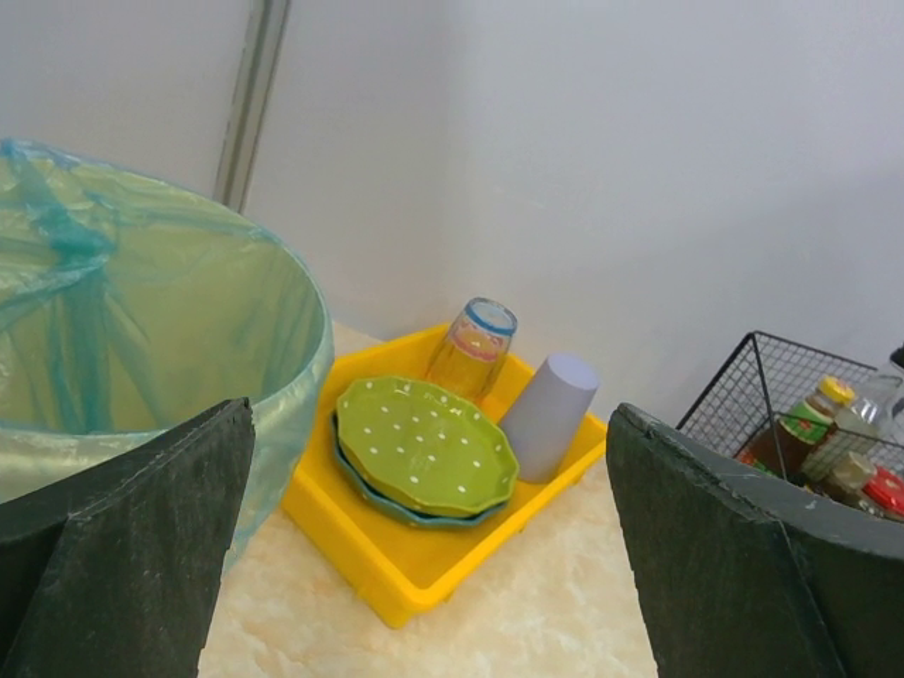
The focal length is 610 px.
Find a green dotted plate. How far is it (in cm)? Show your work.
Location: (428, 451)
Opposite edges: (337, 404), (512, 491)
Size in the image = sqrt((512 - 337)^2 + (491 - 404)^2) = 195 px
Physical size: about 19.1 cm
Depth = focal length * physical size / size in the image = 610 * 19.1 / 195 = 59.7 cm
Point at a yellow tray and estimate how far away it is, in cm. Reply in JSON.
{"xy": [358, 540], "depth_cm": 45.1}
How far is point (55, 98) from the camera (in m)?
0.451
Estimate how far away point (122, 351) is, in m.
0.424
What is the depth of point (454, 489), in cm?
57.6
